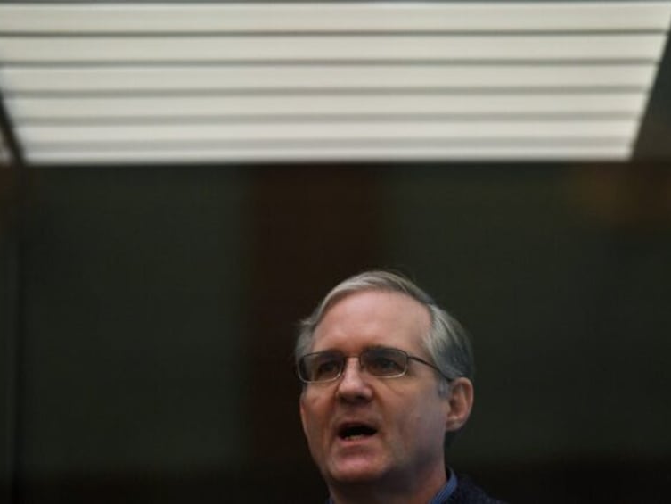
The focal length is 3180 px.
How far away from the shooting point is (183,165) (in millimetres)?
15140

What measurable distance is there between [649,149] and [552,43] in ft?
4.40

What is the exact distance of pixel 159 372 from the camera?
15.3m

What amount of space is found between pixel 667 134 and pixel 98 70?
265cm

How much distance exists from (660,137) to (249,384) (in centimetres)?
234

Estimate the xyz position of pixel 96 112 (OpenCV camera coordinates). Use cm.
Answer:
(-107, -62, 1429)

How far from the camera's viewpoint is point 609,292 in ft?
50.0

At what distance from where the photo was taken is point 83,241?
15350mm

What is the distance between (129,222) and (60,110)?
112cm

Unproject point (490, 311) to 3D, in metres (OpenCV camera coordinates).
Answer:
(0.75, 0.29, 15.37)

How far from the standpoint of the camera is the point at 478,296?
607 inches

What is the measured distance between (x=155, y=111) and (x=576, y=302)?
234 cm

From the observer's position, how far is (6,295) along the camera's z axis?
1493cm

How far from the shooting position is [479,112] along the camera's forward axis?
14.5 metres

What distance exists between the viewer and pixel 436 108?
564 inches

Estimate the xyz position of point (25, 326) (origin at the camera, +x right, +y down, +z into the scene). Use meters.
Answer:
(-1.48, 0.35, 15.22)

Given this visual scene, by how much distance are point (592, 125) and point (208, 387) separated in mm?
2271

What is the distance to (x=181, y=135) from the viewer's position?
14820 mm
